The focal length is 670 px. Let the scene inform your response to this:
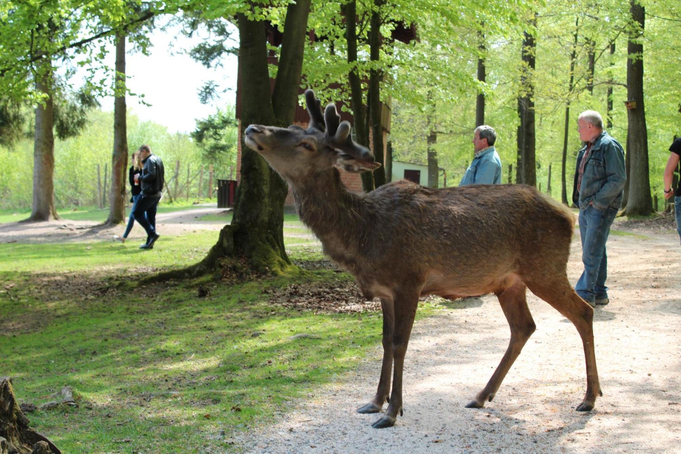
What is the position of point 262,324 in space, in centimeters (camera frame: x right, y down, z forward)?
(-110, 138, 941)

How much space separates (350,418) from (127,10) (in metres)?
12.0

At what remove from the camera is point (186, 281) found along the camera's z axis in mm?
12570

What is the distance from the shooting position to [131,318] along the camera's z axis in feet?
34.0

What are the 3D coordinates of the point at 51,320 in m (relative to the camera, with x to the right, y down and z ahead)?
(-4.58, 1.48, 10.60)

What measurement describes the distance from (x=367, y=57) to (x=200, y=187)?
4201 centimetres

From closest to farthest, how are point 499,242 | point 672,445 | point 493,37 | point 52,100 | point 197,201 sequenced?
1. point 672,445
2. point 499,242
3. point 52,100
4. point 493,37
5. point 197,201

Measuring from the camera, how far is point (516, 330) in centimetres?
623

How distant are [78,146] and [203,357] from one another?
57906 millimetres

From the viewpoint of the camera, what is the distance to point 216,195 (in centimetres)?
6562

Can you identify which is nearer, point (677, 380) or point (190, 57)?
point (677, 380)

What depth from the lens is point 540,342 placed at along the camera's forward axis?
322 inches

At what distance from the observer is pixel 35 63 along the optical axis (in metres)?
13.3

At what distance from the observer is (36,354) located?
28.1ft

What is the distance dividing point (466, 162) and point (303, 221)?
1827 inches

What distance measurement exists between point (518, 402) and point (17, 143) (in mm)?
27937

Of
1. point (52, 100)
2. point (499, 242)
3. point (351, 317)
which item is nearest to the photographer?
point (499, 242)

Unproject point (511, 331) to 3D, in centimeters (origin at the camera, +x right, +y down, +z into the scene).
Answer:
(160, 98, 625)

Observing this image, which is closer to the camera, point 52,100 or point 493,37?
point 52,100

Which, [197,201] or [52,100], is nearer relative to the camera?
[52,100]

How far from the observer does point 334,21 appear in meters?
19.5

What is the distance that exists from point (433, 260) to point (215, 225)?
21.6 meters

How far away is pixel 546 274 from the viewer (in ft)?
19.3
